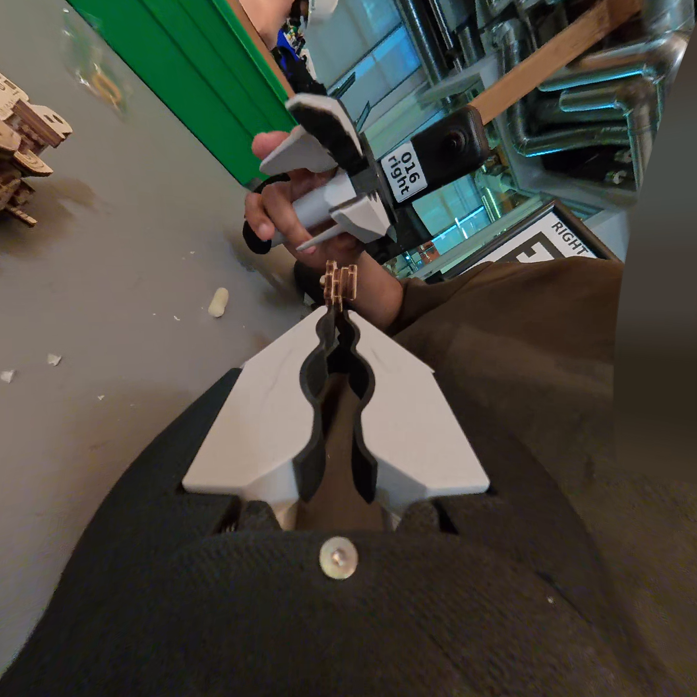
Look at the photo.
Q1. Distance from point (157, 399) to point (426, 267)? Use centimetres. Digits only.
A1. 418.0

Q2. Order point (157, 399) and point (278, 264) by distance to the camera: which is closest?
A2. point (157, 399)

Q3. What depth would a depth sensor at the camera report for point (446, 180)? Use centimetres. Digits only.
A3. 25.5

